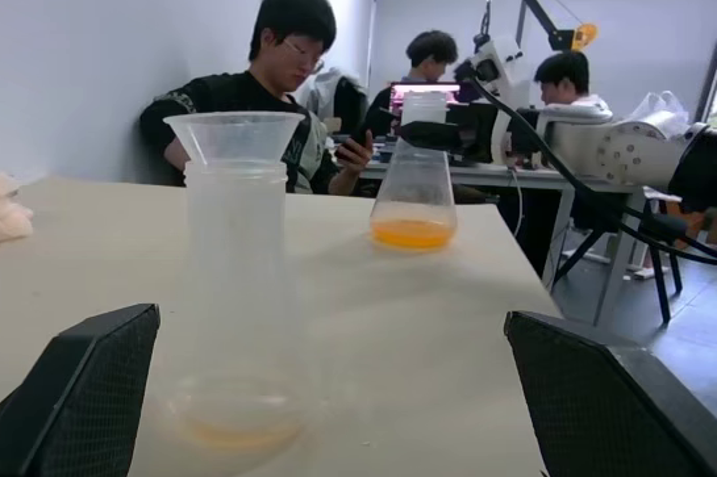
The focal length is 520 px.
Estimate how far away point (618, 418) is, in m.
0.07
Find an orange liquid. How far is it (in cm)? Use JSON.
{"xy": [396, 231], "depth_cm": 50.4}
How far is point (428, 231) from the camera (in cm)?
49.0
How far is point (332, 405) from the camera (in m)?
0.28
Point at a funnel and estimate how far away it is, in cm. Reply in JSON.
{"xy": [241, 136], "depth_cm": 19.6}
